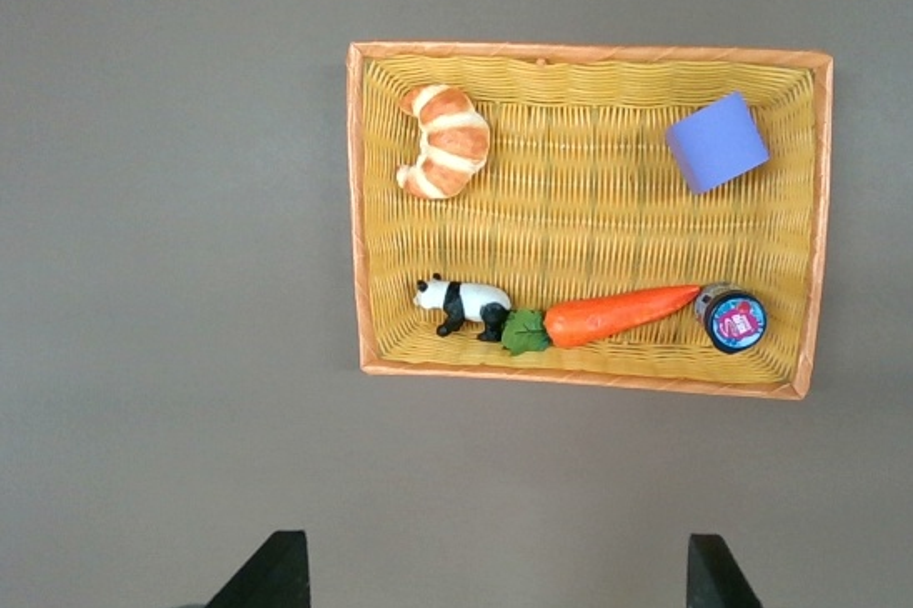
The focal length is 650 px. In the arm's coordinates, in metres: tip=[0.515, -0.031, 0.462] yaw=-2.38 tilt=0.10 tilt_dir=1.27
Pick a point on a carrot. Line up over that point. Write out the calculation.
Carrot: pixel (575, 322)
Spot straight below the gripper: (570, 330)
Gap right in the picture ≈ 0.004 m
Gap up in the picture ≈ 0.007 m
Picture right, in the arm's axes = (cos(yaw), sin(yaw)) = (cos(-2.38), sin(-2.38)) = (-0.724, -0.690)
Picture up, in the arm's axes = (-sin(yaw), cos(yaw)) = (0.690, -0.724)
Move = gap right × picture right + gap up × picture up = 0.004 × (-0.724, -0.690) + 0.007 × (0.690, -0.724) = (0.002, -0.008) m
New position = tip + move = (0.515, -0.031) + (0.002, -0.008) = (0.517, -0.039) m
Length of the move = √(0.002² + (-0.008)²) = 0.008 m
Already lined up (within 0.02 m)? 0.008 < 0.02, so yes
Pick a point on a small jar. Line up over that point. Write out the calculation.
Small jar: pixel (730, 313)
Spot straight below the gripper: (570, 330)
Gap right in the picture ≈ 0.132 m
Gap up in the picture ≈ 0.021 m
Picture right, in the arm's axes = (cos(yaw), sin(yaw)) = (cos(-2.38), sin(-2.38)) = (-0.724, -0.690)
Picture up, in the arm's axes = (-sin(yaw), cos(yaw)) = (0.690, -0.724)
Move = gap right × picture right + gap up × picture up = 0.132 × (-0.724, -0.690) + 0.021 × (0.690, -0.724) = (-0.081, -0.106) m
New position = tip + move = (0.515, -0.031) + (-0.081, -0.106) = (0.434, -0.137) m
Length of the move = √((-0.081)² + (-0.106)²) = 0.133 m
Already lined up (within 0.02 m)? 0.133 ≥ 0.02, so no
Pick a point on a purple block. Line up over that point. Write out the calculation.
Purple block: pixel (717, 145)
Spot straight below the gripper: (570, 330)
Gap right in the picture ≈ 0.122 m
Gap up in the picture ≈ 0.156 m
Picture right, in the arm's axes = (cos(yaw), sin(yaw)) = (cos(-2.38), sin(-2.38)) = (-0.724, -0.690)
Picture up, in the arm's axes = (-sin(yaw), cos(yaw)) = (0.690, -0.724)
Move = gap right × picture right + gap up × picture up = 0.122 × (-0.724, -0.690) + 0.156 × (0.690, -0.724) = (0.019, -0.197) m
New position = tip + move = (0.515, -0.031) + (0.019, -0.197) = (0.534, -0.228) m
Length of the move = √(0.019² + (-0.197)²) = 0.198 m
Already lined up (within 0.02 m)? 0.198 ≥ 0.02, so no
